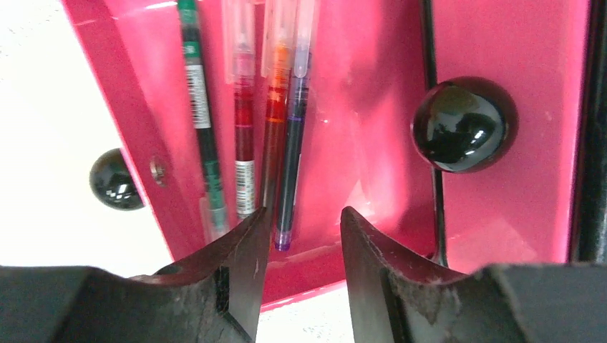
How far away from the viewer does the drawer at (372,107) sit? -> 17.3 centimeters.
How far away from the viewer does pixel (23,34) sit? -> 17.3 centimeters.
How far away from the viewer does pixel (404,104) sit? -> 17.3 centimeters.
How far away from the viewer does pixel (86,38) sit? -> 11.1 centimeters.
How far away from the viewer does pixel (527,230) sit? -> 10.1 centimeters.
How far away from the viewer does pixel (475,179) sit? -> 11.6 centimeters.
